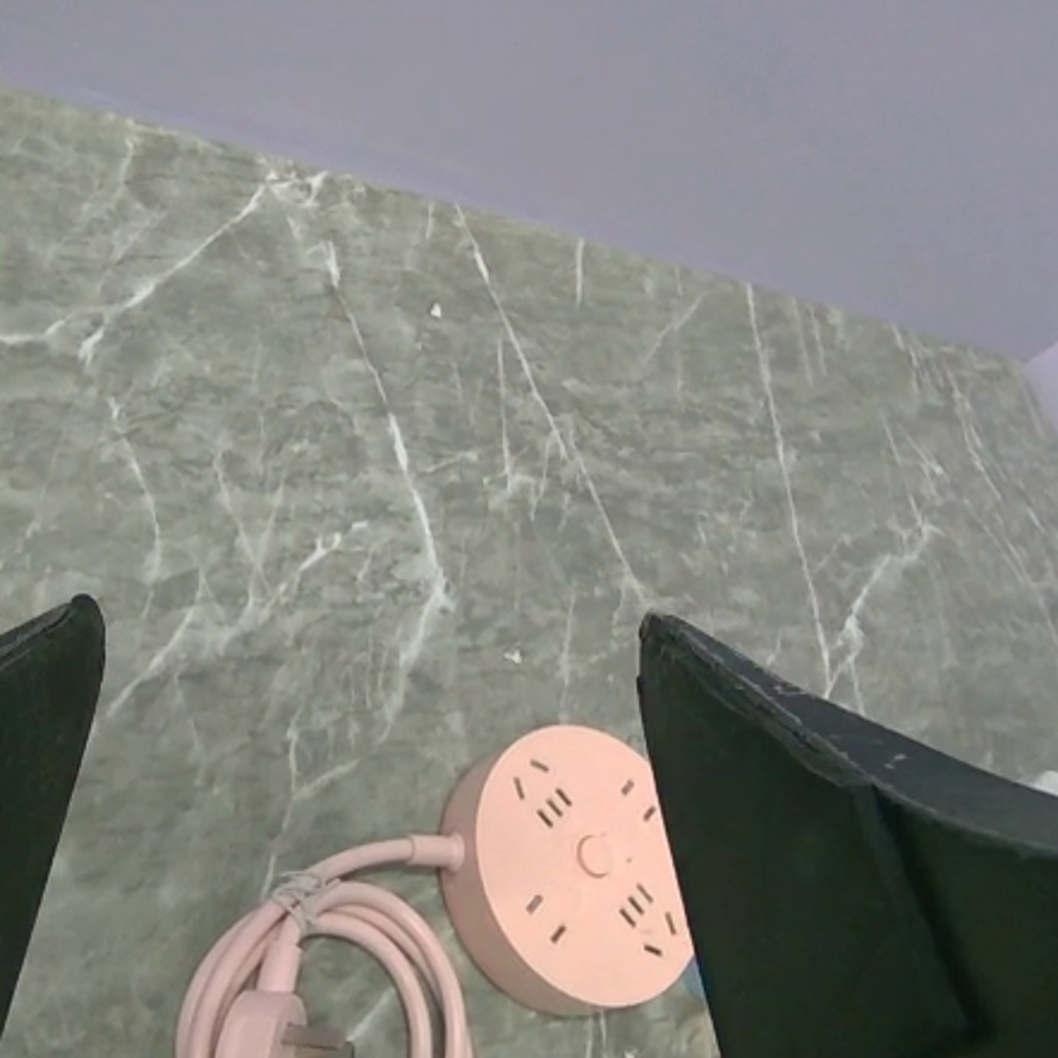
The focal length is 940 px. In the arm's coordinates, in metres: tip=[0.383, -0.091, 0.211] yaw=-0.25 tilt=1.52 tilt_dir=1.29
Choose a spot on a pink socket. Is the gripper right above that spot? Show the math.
Pink socket: pixel (563, 906)
Spot straight below the gripper: (119, 906)
Gap right in the picture ~ 0.147 m
Gap up in the picture ~ 0.011 m
Picture right, in the arm's axes = (cos(yaw), sin(yaw)) = (cos(-0.25), sin(-0.25)) = (0.969, -0.247)
Picture up, in the arm's axes = (-sin(yaw), cos(yaw)) = (0.247, 0.969)
Move = gap right * picture right + gap up * picture up = 0.147 * (0.969, -0.247) + 0.011 * (0.247, 0.969) = (0.145, -0.026) m
New position = tip + move = (0.383, -0.091) + (0.145, -0.026) = (0.528, -0.117) m
Distance to move = sqrt(0.145**2 + (-0.026)**2) = 0.147 m
Lined up (within 0.02 m)? 0.147 >= 0.02, so no
